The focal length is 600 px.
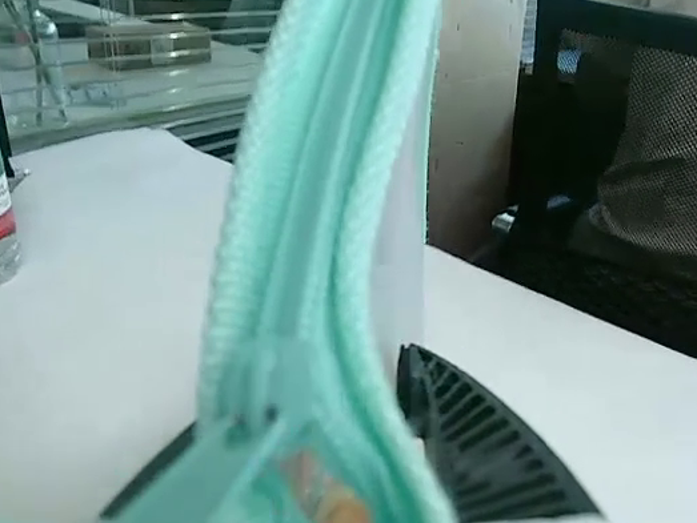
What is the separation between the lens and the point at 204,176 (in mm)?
539

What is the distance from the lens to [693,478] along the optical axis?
0.941 feet

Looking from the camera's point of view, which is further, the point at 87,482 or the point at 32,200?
the point at 32,200

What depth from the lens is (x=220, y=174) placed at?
1.781ft

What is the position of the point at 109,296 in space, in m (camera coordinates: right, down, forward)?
(-0.152, 0.022, 0.398)

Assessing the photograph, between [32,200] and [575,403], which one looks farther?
[32,200]

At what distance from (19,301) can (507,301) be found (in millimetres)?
312

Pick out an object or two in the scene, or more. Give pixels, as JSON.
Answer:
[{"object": "pouch", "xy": [335, 252]}, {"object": "black mesh chair", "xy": [655, 213]}]

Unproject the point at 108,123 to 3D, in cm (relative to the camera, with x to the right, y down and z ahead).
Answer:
(-23.8, -13.8, 62.0)

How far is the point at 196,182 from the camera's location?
529mm

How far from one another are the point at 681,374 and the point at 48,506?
33.9 cm

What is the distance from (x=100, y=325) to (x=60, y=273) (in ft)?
0.220

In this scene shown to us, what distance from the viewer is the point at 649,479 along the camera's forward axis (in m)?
0.286

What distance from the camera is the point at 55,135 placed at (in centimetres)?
59.1

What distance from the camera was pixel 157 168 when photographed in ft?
1.802

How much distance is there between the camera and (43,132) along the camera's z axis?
1.918 feet

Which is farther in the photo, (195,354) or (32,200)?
(32,200)

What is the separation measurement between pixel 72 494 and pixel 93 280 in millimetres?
167
